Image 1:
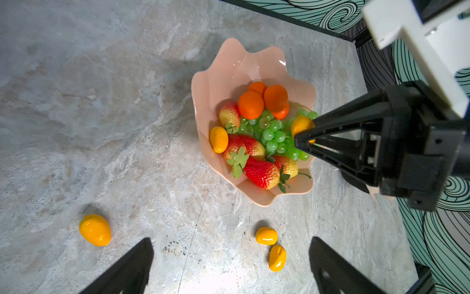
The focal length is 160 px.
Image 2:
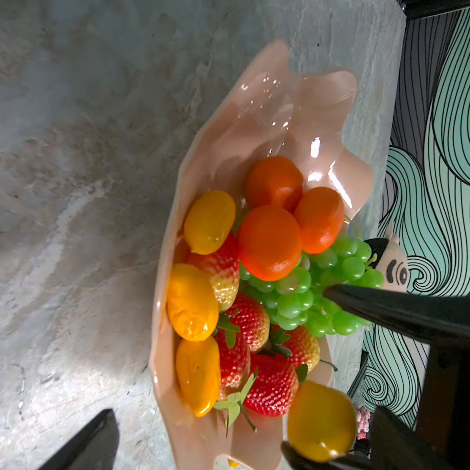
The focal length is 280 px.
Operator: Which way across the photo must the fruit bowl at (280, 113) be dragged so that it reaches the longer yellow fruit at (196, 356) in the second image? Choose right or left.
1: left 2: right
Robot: 1
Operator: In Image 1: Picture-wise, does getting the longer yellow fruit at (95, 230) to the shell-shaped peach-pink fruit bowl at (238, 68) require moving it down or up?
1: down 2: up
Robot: 2
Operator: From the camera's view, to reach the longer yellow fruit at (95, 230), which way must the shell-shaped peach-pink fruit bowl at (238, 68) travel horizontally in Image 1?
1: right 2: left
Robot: 2
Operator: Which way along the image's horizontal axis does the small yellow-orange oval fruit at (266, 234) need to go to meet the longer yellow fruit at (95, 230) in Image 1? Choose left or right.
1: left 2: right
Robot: 1
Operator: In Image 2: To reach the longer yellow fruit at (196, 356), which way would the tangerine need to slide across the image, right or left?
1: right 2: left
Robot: 2
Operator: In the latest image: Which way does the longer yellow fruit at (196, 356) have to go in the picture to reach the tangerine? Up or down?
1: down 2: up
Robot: 2
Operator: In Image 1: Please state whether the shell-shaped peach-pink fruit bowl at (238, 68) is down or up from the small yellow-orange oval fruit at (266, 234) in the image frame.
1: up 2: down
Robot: 1
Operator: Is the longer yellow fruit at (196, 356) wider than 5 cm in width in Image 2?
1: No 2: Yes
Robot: 1
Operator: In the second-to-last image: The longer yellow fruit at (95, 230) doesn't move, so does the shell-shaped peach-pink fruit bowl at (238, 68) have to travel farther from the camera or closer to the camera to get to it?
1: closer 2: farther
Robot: 1
